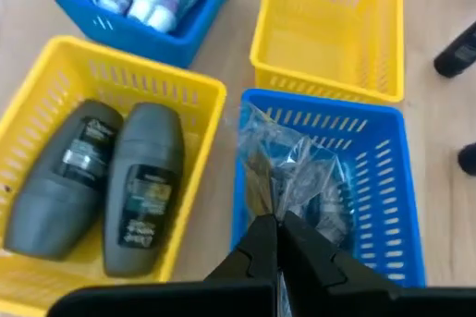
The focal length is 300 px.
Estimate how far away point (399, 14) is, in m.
0.24
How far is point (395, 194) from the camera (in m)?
0.20
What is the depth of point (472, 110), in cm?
29.6
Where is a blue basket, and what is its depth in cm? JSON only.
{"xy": [355, 128], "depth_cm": 21.7}
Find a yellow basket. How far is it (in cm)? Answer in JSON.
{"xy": [6, 282], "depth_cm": 15.6}
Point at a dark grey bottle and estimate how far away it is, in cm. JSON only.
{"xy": [148, 162], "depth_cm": 18.1}
